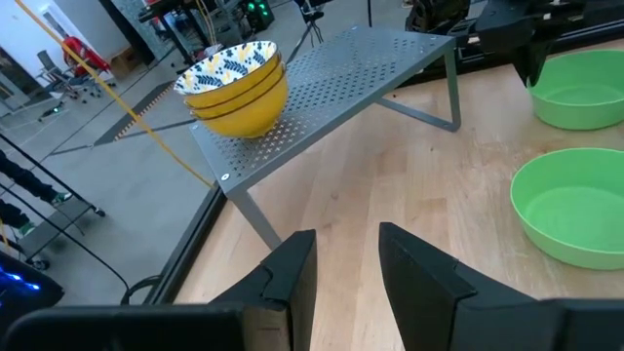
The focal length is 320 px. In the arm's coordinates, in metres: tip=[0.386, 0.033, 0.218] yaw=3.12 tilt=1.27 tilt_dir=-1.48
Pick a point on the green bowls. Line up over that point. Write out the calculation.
Green bowls: at (571, 204)
Spot straight below the gripper: below the image
Offset right in the image ≈ 0.184 m
Offset up in the image ≈ 0.151 m
Image right, in the arm's axes = (cos(yaw), sin(yaw)) = (cos(3.12), sin(3.12)) = (-1.000, 0.022)
Image up, in the arm's axes = (-sin(yaw), cos(yaw)) = (-0.022, -1.000)
Move = offset right · image right + offset up · image up = 0.184 · (-1.000, 0.022) + 0.151 · (-0.022, -1.000) = (-0.187, -0.147) m
Target = tip + move = (0.386, 0.033) + (-0.187, -0.147) = (0.199, -0.114) m
Length of the move = √((-0.187)² + (-0.147)²) = 0.238 m
Already lined up (within 0.02 m)? 0.238 ≥ 0.02, so no
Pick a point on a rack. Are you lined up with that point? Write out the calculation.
Rack: at (340, 88)
Spot straight below the gripper: below the image
Offset right in the image ≈ -0.002 m
Offset up in the image ≈ 0.286 m
Image right, in the arm's axes = (cos(yaw), sin(yaw)) = (cos(3.12), sin(3.12)) = (-1.000, 0.022)
Image up, in the arm's axes = (-sin(yaw), cos(yaw)) = (-0.022, -1.000)
Move = offset right · image right + offset up · image up = -0.002 · (-1.000, 0.022) + 0.286 · (-0.022, -1.000) = (-0.004, -0.286) m
Target = tip + move = (0.386, 0.033) + (-0.004, -0.286) = (0.382, -0.253) m
Length of the move = √((-0.004)² + (-0.286)²) = 0.286 m
Lined up (within 0.02 m)? 0.286 ≥ 0.02, so no
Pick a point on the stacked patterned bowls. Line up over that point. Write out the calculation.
Stacked patterned bowls: at (234, 83)
Spot straight below the gripper: below the image
Offset right in the image ≈ -0.090 m
Offset up in the image ≈ 0.211 m
Image right, in the arm's axes = (cos(yaw), sin(yaw)) = (cos(3.12), sin(3.12)) = (-1.000, 0.022)
Image up, in the arm's axes = (-sin(yaw), cos(yaw)) = (-0.022, -1.000)
Move = offset right · image right + offset up · image up = -0.090 · (-1.000, 0.022) + 0.211 · (-0.022, -1.000) = (0.085, -0.213) m
Target = tip + move = (0.386, 0.033) + (0.085, -0.213) = (0.471, -0.180) m
Length of the move = √(0.085² + (-0.213)²) = 0.229 m
Already lined up (within 0.02 m)? 0.229 ≥ 0.02, so no
